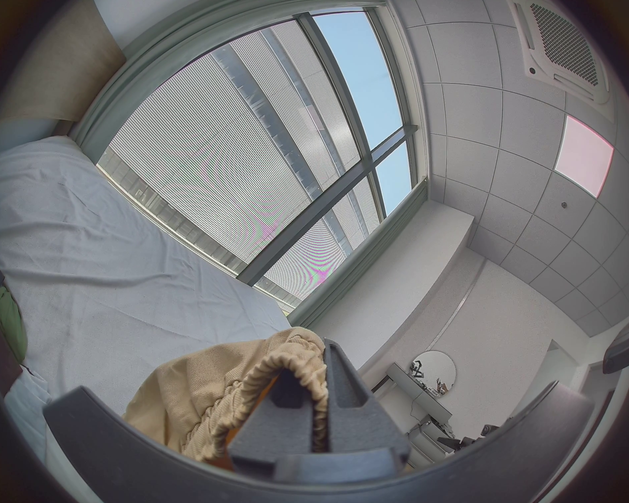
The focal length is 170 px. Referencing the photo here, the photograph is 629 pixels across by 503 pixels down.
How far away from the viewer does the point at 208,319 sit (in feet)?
2.042

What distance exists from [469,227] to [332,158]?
2138mm

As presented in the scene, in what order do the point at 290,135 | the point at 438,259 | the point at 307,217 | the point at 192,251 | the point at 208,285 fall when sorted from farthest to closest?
the point at 438,259 → the point at 307,217 → the point at 290,135 → the point at 192,251 → the point at 208,285

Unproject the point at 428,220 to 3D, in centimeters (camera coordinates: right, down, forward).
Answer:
(169.5, -45.9, 225.8)

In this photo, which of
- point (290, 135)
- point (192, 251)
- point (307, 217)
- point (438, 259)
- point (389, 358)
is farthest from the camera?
point (389, 358)

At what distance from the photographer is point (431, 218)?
7.391 feet

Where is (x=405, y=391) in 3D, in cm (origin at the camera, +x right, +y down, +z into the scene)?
(106.2, 163.0, 150.4)

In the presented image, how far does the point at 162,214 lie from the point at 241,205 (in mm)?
534

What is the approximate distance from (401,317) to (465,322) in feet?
4.248

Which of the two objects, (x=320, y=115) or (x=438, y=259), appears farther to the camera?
(x=438, y=259)

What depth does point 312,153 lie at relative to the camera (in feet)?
4.289

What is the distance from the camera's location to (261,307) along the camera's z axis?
3.936ft

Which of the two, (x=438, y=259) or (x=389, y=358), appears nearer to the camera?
(x=438, y=259)

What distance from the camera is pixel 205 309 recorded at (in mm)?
654

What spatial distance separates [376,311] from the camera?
1.896 m

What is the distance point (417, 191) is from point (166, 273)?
2.799 m

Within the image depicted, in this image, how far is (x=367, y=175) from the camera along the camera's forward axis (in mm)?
1705

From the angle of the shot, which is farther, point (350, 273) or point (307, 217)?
point (350, 273)

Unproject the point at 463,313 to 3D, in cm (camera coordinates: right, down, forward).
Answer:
(223.8, 92.5, 198.9)

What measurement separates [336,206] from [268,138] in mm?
856

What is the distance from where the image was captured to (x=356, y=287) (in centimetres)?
216.4

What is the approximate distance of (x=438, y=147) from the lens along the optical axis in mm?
1657

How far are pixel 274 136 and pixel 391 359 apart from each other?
2.963m
